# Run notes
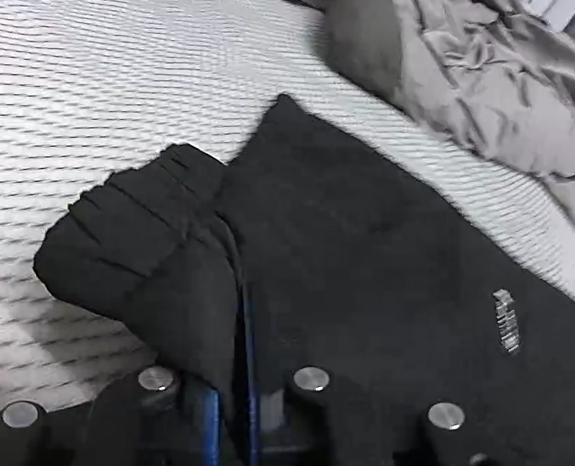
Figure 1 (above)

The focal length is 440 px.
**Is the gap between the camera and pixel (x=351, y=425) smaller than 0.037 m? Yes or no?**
No.

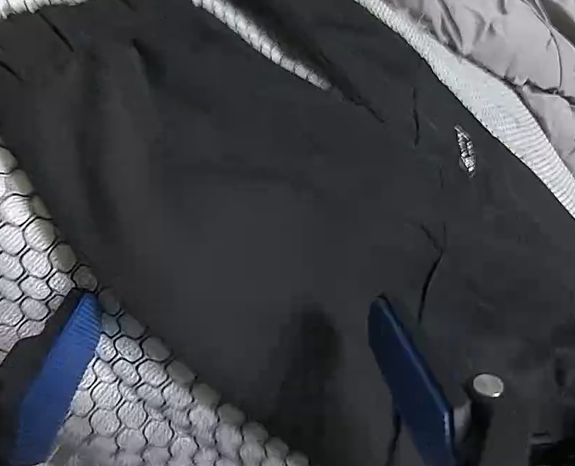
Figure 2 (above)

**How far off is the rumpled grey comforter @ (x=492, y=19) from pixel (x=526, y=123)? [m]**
Approx. 0.174 m.

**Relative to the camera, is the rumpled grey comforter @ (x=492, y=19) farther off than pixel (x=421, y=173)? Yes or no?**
Yes.

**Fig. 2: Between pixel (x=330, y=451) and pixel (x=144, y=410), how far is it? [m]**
Approx. 0.073 m.

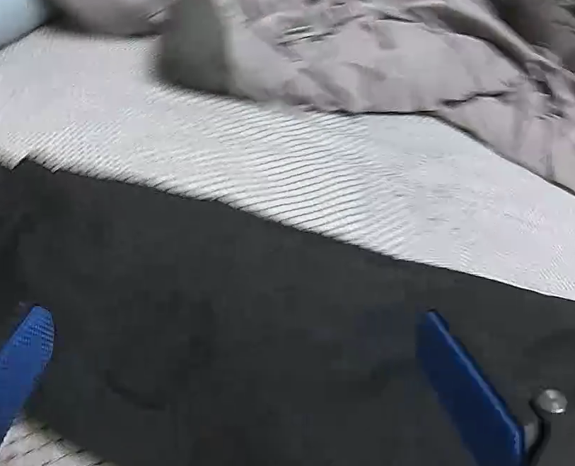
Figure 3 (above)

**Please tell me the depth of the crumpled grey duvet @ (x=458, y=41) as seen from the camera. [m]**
Approx. 0.676 m.

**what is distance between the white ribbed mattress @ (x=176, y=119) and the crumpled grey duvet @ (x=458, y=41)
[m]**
Approx. 0.521 m.

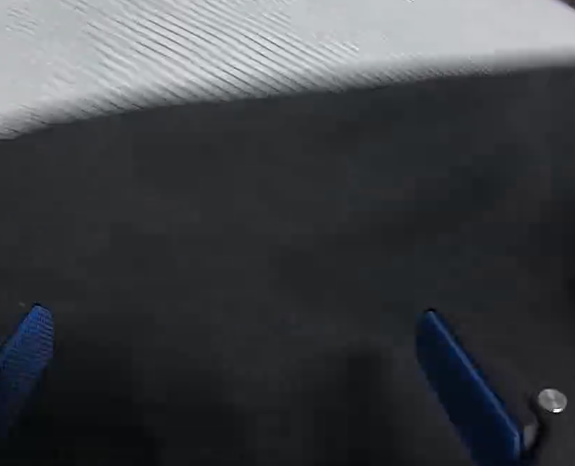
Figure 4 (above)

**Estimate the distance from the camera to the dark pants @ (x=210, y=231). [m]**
Approx. 0.180 m.

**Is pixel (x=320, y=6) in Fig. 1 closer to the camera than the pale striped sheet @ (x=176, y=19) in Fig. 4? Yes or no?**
No.

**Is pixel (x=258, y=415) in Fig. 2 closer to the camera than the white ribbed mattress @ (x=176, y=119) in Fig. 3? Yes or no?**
Yes.

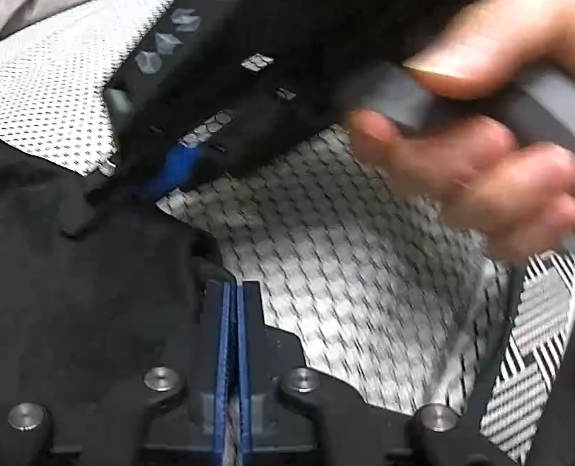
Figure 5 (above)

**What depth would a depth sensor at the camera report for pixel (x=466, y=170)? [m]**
Approx. 0.113 m.

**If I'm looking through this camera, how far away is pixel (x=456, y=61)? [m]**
Approx. 0.097 m.

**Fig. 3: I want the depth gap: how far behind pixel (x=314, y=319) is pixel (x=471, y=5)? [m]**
Approx. 0.386 m.

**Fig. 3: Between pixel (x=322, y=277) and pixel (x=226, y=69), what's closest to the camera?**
Pixel (x=322, y=277).

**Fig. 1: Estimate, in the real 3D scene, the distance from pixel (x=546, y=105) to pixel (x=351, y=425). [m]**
Approx. 0.719 m.

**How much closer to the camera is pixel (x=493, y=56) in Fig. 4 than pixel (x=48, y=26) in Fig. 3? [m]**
0.171 m.

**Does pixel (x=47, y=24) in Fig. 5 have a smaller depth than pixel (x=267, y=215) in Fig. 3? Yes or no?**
No.

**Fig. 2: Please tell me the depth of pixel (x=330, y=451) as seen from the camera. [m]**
Approx. 0.156 m.

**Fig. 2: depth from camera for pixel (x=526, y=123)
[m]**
Approx. 0.614 m.

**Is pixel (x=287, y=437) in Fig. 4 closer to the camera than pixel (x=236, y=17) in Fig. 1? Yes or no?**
Yes.

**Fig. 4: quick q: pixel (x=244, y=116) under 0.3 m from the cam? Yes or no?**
Yes.

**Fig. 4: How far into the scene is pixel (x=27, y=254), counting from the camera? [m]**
Approx. 0.157 m.

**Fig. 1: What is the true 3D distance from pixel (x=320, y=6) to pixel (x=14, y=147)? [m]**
Approx. 0.512 m.

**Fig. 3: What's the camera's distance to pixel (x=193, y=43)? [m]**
Approx. 0.516 m.

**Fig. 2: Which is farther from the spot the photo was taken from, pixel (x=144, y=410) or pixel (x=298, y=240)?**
Pixel (x=298, y=240).

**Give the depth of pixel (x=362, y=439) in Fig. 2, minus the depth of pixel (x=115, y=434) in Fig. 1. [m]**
0.093 m.

